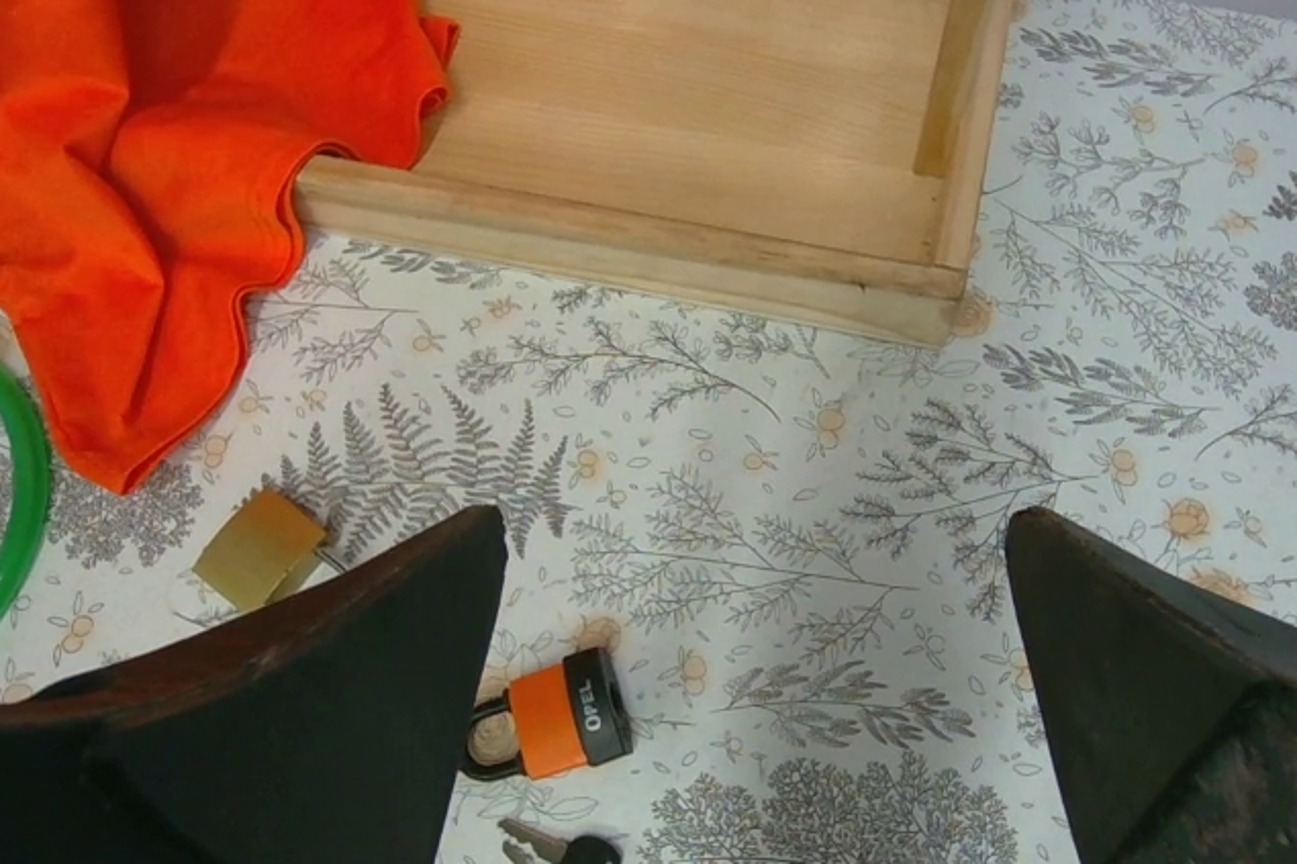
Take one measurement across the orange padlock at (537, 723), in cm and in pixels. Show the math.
Actual span ≈ 3.9 cm
Opposite edges: (523, 679), (554, 772)
Span in pixels = sqrt((554 - 523)^2 + (772 - 679)^2) = 98 px
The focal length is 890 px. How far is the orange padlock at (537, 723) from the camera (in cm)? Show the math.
Distance from the camera = focal length * actual span / span in pixels = 890 * 3.9 / 98 = 35.4 cm
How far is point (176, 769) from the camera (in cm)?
6.7
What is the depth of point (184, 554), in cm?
40.5
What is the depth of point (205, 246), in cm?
44.8
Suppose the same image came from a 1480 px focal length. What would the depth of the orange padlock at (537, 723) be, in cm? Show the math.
Distance from the camera = focal length * actual span / span in pixels = 1480 * 3.9 / 98 = 58.9 cm
